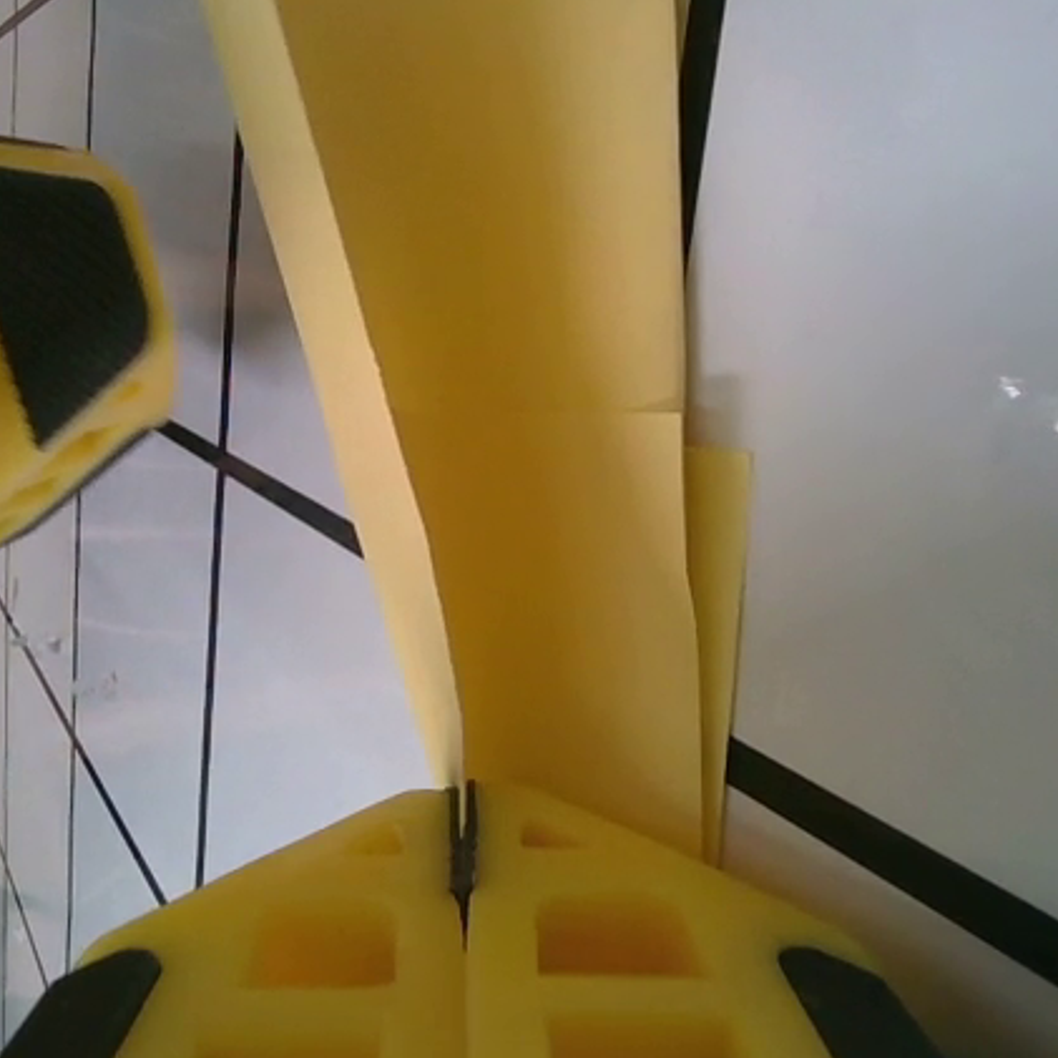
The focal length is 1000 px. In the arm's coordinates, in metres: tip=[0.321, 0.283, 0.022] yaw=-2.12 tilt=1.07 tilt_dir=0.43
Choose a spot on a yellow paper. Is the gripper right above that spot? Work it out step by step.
Yellow paper: pixel (448, 33)
Where the gripper would land: (558, 823)
Error right in the image ≈ 0.005 m (as if seen from straight overhead; perspective puts the point's pixel left of the landing spot)
Error up in the image ≈ 0.074 m
Image right, in the arm's axes = (cos(yaw), sin(yaw)) = (cos(-2.12), sin(-2.12)) = (-0.522, -0.853)
Image up, in the arm's axes = (-sin(yaw), cos(yaw)) = (0.853, -0.522)
Move = error right · image right + error up · image up = 0.005 · (-0.522, -0.853) + 0.074 · (0.853, -0.522) = (0.061, -0.043) m
Target = tip + move = (0.321, 0.283) + (0.061, -0.043) = (0.382, 0.240) m
Length of the move = √(0.061² + (-0.043)²) = 0.075 m
Lined up (within 0.02 m)? 0.075 ≥ 0.02, so no
